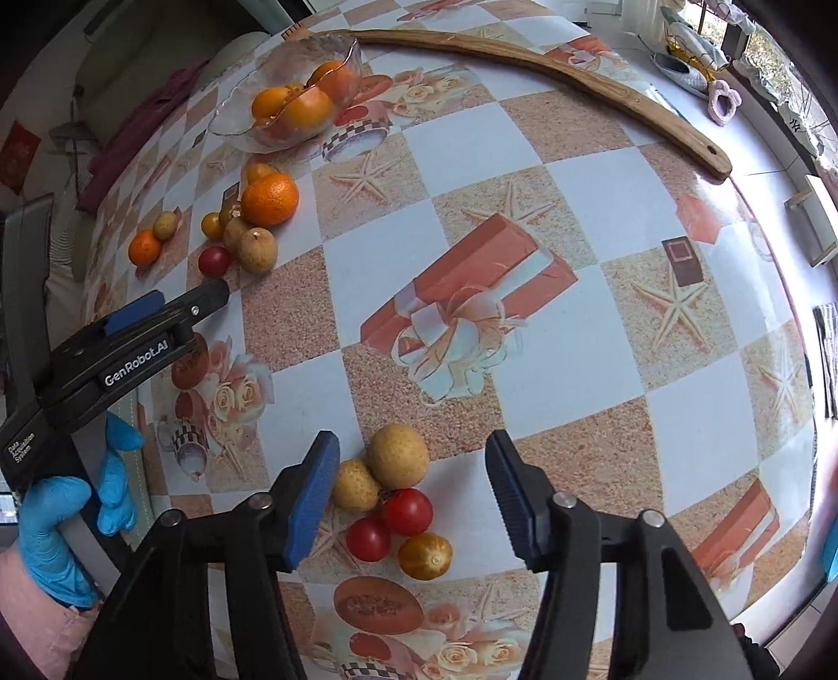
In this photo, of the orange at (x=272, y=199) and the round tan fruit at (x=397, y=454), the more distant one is the orange.
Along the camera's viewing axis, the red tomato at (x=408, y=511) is 12 centimetres out.
